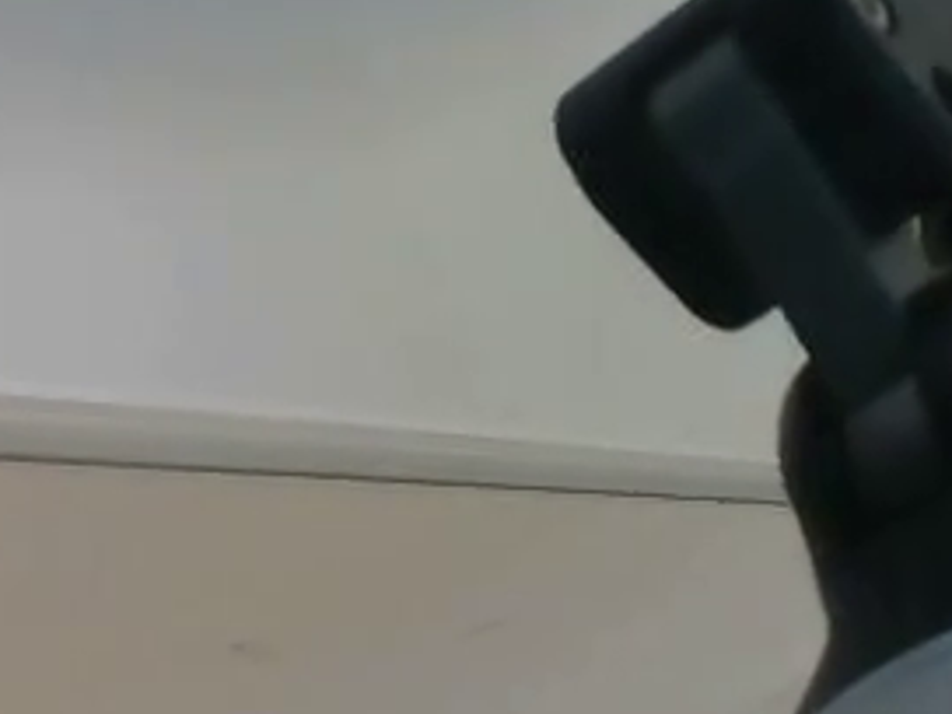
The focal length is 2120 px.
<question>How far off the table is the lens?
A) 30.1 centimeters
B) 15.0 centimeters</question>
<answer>B</answer>
